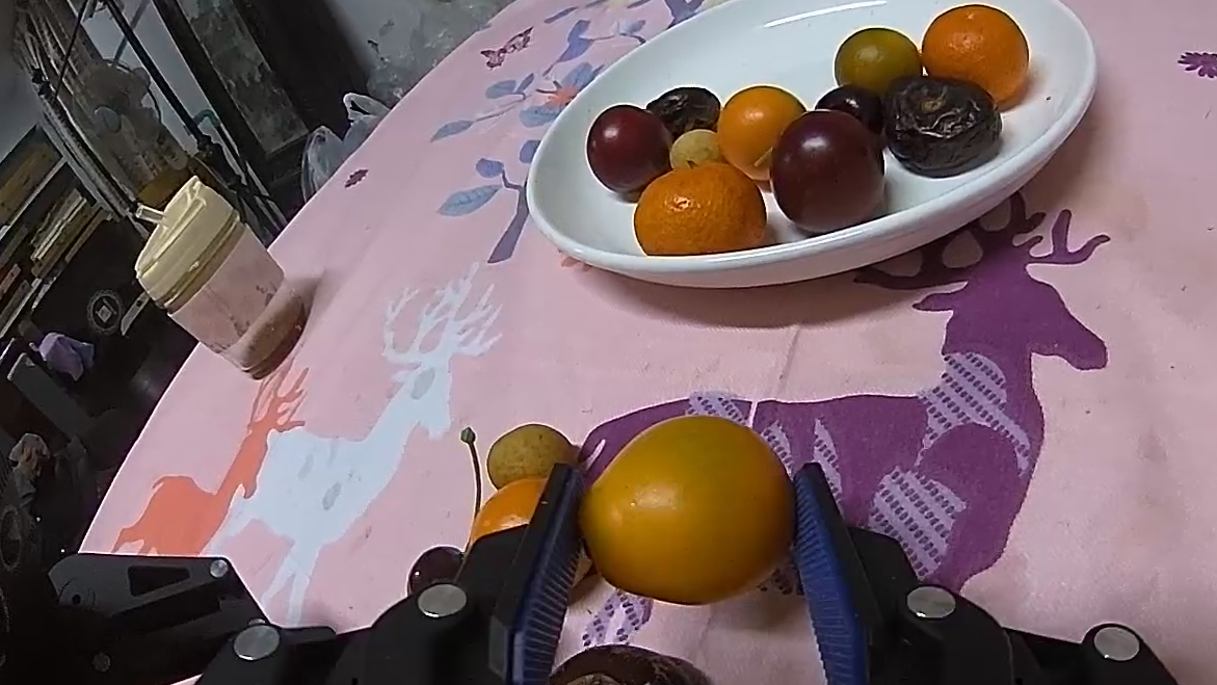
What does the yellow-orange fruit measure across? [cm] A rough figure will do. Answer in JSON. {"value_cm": 4}
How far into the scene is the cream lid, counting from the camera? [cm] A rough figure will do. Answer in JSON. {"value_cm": 29}
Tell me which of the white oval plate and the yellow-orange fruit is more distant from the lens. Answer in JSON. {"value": "white oval plate"}
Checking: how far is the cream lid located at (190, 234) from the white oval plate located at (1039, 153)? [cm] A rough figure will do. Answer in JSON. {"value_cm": 42}
